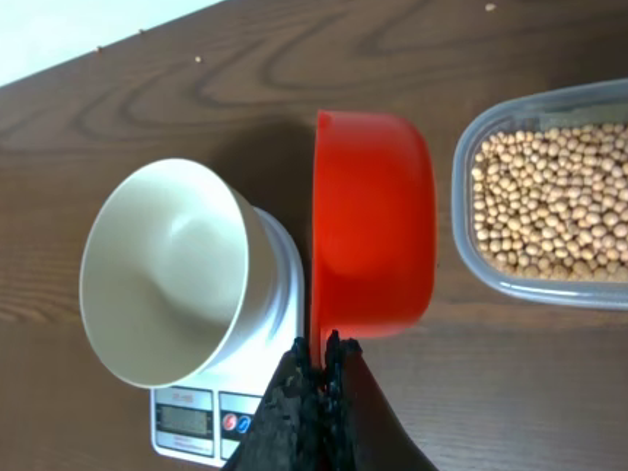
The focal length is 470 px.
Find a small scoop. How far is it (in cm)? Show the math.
Location: (375, 232)
Endpoints: (313, 235), (434, 239)
Apparent size = √((434 − 313)² + (239 − 235)²) = 121 px
Actual size ≈ 2.6 cm
Depth = focal length × actual size / apparent size = 470 × 2.6 / 121 = 10.1 cm
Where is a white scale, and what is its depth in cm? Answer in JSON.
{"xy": [203, 409], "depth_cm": 40.1}
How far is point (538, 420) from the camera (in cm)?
30.1
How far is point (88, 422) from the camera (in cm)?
49.0
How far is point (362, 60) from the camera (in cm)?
41.9
